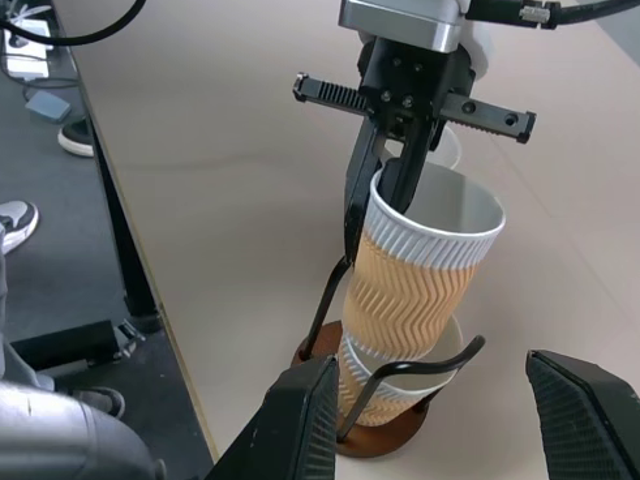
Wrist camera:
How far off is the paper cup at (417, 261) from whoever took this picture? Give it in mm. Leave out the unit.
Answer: 233
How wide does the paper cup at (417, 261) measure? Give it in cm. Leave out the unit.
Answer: 5.5
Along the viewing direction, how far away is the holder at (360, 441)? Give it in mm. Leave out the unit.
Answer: 337
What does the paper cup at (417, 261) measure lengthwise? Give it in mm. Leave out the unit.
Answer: 103
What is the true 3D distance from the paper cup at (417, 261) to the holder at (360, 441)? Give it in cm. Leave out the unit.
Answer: 15.3
